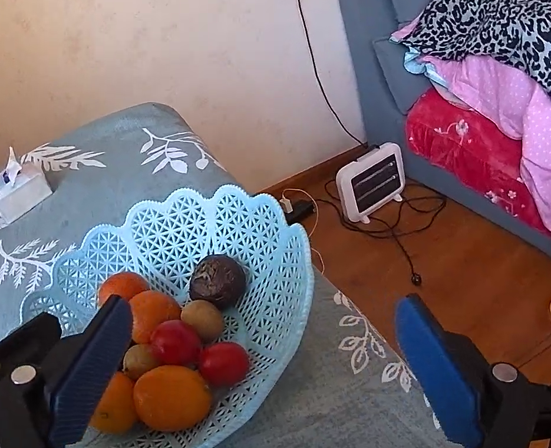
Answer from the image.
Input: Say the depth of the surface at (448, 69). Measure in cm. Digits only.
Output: 109.9
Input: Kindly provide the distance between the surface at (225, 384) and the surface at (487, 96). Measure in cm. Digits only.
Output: 119.2
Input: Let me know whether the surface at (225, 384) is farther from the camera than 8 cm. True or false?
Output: true
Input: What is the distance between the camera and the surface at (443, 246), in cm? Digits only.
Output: 119.3
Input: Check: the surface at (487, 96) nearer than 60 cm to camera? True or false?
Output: false
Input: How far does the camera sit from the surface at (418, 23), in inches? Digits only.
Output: 47.0
